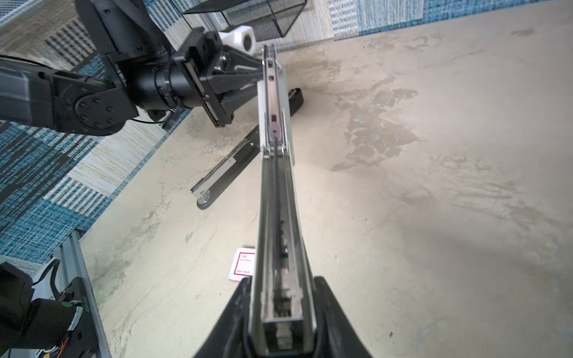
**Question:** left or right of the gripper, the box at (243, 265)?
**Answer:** left

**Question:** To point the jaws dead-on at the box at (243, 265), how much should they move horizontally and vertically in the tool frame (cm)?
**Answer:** left by 4.9, then down by 12.7

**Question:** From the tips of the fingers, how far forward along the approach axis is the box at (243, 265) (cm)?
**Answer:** 12.5

